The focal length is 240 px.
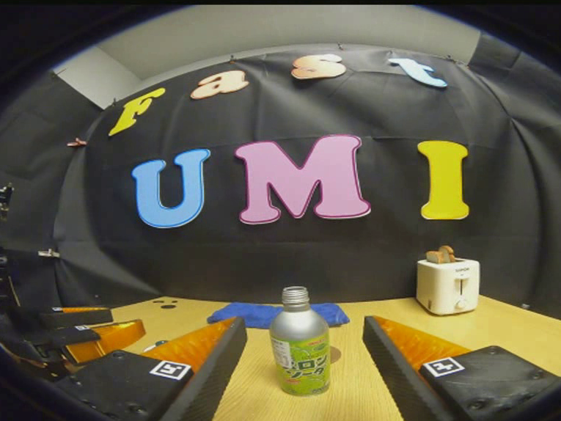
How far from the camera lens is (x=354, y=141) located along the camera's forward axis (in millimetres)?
653

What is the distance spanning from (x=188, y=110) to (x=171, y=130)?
4.16 inches

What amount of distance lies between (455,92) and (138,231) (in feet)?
4.473

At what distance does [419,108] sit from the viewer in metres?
0.628

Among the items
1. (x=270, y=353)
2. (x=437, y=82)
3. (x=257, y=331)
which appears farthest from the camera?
(x=437, y=82)

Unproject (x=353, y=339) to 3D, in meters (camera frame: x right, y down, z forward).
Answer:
(0.143, 0.294, 0.381)

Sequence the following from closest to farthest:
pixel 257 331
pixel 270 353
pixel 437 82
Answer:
pixel 270 353 < pixel 257 331 < pixel 437 82

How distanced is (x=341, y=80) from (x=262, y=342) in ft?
3.048

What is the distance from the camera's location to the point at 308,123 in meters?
0.691

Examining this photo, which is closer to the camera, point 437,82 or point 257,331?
point 257,331

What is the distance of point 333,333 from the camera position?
433 mm

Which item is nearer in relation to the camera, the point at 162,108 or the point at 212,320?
the point at 212,320

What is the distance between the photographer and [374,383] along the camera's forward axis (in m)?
0.212

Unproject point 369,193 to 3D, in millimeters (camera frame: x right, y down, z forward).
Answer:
(257, -61, 635)

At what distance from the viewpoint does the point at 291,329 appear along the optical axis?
0.643 ft

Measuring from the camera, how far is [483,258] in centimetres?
53.3

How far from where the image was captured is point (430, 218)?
0.591 meters

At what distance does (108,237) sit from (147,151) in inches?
16.87

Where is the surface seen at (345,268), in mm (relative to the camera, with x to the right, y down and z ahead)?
(192, 194, 643)

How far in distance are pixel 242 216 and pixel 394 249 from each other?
18.48 inches

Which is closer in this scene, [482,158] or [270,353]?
[270,353]

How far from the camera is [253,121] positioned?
0.719 meters

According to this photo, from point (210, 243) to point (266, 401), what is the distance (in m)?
0.574
